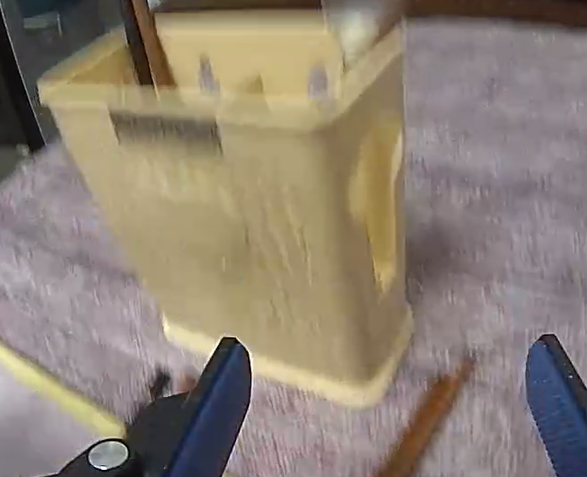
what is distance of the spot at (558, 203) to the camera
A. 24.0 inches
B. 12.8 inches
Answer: B
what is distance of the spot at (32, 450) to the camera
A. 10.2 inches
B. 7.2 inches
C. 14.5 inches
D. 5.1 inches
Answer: A
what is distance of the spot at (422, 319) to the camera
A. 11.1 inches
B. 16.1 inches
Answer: A
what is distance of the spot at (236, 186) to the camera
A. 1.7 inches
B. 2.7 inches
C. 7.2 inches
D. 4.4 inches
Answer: C
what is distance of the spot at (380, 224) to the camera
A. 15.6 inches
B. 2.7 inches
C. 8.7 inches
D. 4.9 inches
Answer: C
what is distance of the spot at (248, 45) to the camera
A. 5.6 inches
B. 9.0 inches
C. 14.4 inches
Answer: B
